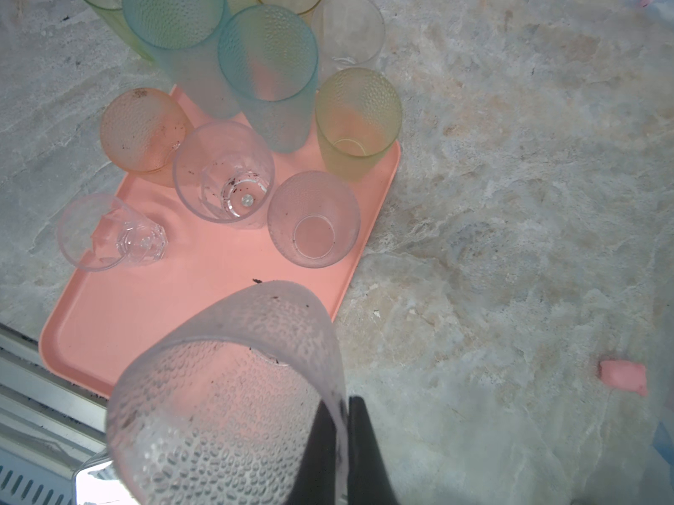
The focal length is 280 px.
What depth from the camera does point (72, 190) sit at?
32.3 centimetres

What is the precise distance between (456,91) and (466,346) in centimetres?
30.5

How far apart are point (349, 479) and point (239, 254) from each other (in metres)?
0.288

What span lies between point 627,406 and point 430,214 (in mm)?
327

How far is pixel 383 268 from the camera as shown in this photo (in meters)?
0.339

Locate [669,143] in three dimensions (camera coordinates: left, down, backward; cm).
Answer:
(-45.5, -14.0, -38.2)

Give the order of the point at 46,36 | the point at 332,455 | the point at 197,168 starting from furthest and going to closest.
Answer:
the point at 46,36 > the point at 197,168 > the point at 332,455

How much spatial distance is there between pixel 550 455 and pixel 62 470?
21.08 inches

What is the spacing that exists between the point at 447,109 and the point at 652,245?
12.49 inches

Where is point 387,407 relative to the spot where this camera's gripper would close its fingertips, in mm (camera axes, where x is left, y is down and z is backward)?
(-58, 116, -229)

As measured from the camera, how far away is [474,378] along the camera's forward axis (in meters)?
0.334

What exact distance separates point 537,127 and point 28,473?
0.688 metres

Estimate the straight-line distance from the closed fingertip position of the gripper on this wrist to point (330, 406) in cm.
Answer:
1.8

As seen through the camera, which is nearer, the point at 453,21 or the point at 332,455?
the point at 332,455

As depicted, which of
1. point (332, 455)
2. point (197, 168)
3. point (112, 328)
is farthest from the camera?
point (112, 328)

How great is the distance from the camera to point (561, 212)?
36.2cm

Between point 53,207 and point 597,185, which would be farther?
point 597,185

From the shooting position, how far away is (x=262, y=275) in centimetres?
32.5

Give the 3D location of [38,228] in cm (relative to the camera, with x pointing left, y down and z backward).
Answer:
(32.9, -2.5, -31.7)

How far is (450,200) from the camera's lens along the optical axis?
13.89 inches

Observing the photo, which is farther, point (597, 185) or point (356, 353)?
point (597, 185)

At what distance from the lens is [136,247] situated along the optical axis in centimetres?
30.0

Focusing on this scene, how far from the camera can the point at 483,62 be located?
37.4 centimetres

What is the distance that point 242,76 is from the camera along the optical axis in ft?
0.742

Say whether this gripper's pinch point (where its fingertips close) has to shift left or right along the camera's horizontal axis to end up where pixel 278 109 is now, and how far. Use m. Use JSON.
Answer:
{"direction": "left", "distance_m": 0.048}

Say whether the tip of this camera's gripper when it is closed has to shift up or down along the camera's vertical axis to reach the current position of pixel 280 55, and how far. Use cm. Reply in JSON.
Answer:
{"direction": "up", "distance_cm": 20.0}

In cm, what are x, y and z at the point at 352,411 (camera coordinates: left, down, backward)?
(-0.5, 4.4, -8.5)
